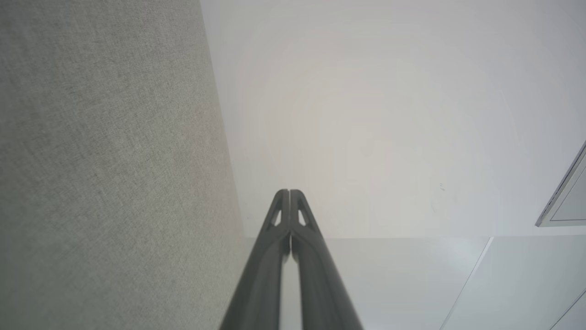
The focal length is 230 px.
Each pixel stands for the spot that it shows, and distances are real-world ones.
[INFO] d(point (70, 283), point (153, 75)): 17.9 cm.
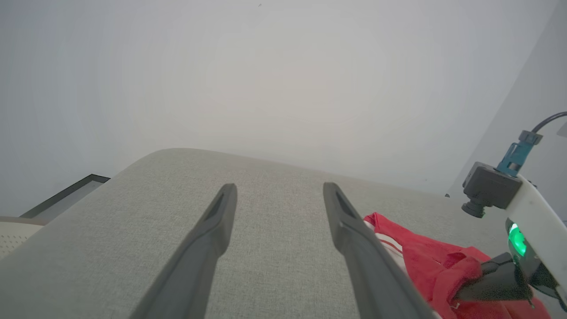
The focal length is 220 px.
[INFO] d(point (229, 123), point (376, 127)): 49.8 cm.
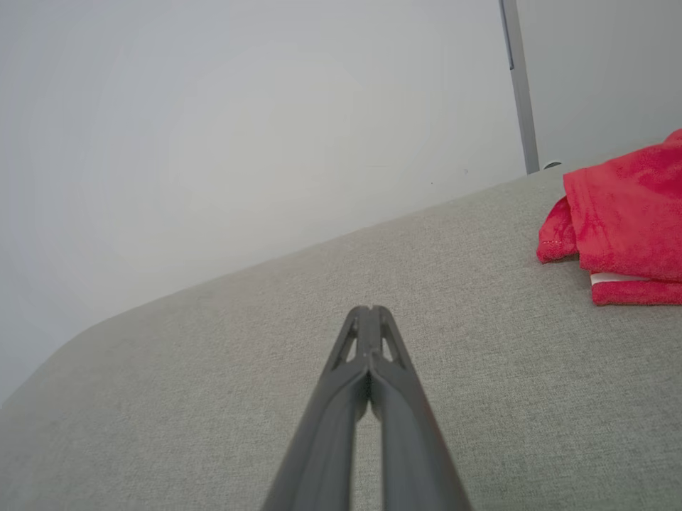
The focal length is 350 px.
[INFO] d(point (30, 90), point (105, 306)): 40.4 cm.
